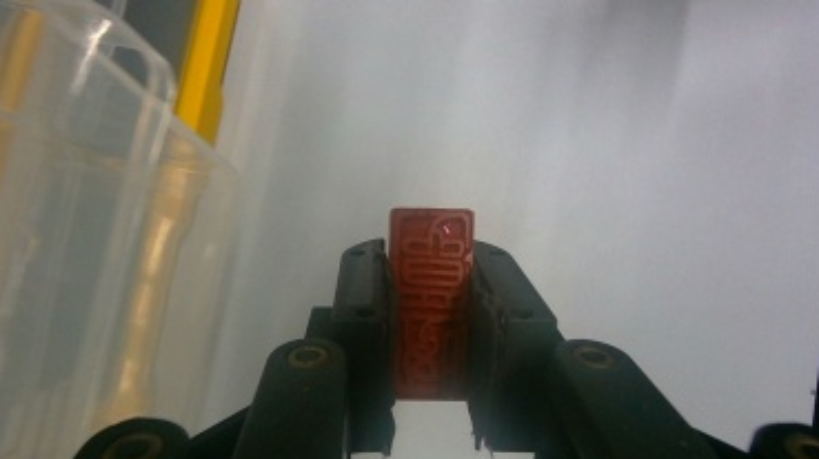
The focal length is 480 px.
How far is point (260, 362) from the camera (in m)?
0.259
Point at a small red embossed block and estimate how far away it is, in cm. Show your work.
Location: (431, 231)
Opposite edges: (431, 209), (431, 398)
Size in the image = 398 - 209 = 189 px
Real size ~ 3.5 cm
Distance = focal length * real size / size in the image = 480 * 3.5 / 189 = 8.9 cm
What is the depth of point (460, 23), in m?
0.265
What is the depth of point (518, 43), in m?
0.260
